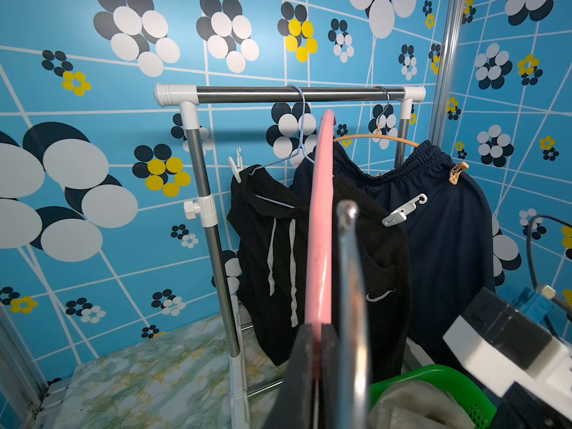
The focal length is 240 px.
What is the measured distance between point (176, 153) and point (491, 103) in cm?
87.8

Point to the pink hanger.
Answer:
(320, 223)

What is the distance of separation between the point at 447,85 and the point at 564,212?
0.48m

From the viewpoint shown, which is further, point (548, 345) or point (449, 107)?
point (449, 107)

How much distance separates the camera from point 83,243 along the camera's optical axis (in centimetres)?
55.9

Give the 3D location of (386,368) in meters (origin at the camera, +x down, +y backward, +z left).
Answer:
(0.266, -0.442, -0.189)

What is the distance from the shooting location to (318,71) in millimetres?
609

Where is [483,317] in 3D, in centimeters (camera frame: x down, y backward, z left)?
(6.1, -14.3, -12.6)

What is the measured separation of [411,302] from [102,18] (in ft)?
2.29

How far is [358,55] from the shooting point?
0.63 metres

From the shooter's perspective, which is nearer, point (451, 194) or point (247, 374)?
point (451, 194)

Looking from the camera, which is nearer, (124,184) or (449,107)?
(124,184)

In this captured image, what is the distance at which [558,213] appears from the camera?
55.3 cm

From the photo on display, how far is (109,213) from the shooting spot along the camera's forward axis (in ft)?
1.82

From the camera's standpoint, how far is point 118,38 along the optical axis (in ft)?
1.51

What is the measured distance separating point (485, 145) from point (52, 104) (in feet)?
3.47

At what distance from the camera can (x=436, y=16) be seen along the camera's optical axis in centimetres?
67.1

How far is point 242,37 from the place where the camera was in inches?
20.72
